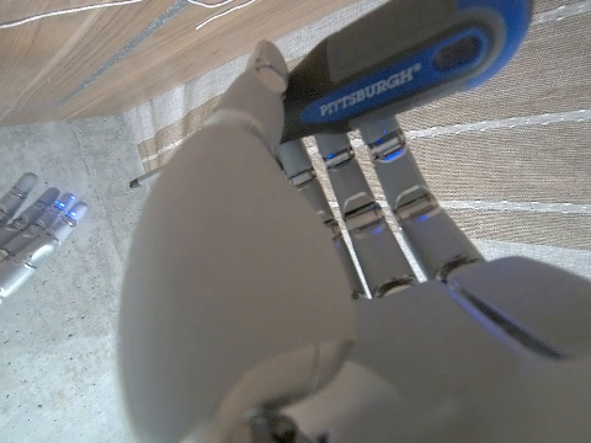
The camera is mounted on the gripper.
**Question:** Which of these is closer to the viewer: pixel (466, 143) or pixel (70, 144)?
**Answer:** pixel (466, 143)

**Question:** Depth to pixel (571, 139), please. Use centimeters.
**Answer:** 38.1 cm

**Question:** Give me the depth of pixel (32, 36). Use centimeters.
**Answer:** 28.5 cm

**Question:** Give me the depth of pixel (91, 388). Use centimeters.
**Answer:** 78.7 cm

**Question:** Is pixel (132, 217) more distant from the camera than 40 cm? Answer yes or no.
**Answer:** yes

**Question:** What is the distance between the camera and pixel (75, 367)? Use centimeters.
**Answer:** 75.3 cm

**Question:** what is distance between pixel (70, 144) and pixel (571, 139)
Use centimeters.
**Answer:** 109.0 cm

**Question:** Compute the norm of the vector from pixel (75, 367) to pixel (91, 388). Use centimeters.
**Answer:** 8.9 cm

